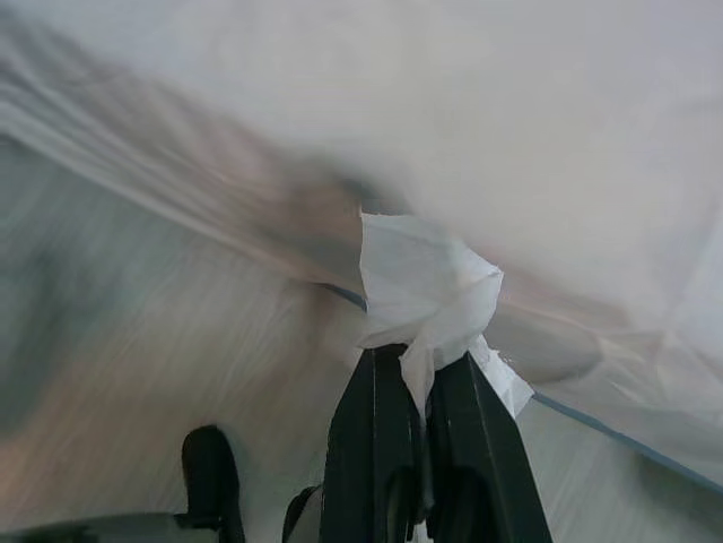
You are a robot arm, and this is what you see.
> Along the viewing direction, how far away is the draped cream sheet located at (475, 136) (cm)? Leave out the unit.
20.7
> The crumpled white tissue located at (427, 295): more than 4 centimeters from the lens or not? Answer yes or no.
yes
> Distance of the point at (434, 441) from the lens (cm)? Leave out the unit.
7.2
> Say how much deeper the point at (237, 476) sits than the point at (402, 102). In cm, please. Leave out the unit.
43.4
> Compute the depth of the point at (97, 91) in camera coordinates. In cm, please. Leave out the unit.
23.0
